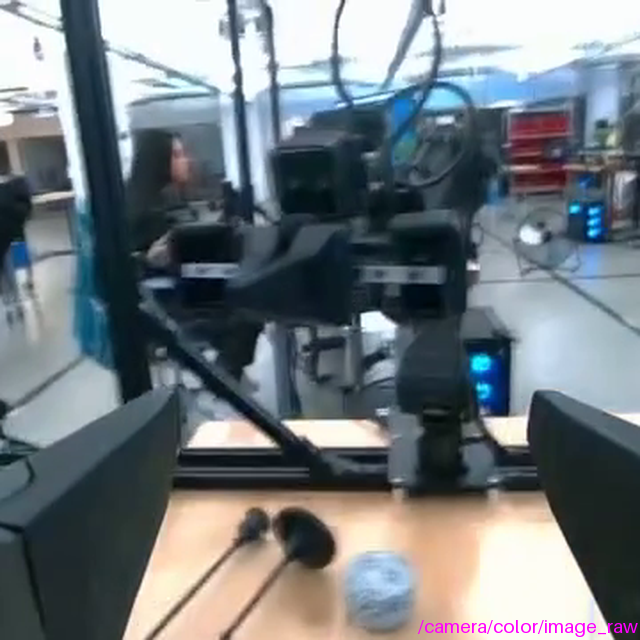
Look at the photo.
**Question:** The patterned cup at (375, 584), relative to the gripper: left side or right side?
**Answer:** Right, that's it.

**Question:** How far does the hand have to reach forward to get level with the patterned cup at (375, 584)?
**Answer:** 27.2 cm or so.

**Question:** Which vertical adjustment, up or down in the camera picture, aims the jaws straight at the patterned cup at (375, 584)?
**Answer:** It has to go down to point at the patterned cup at (375, 584).

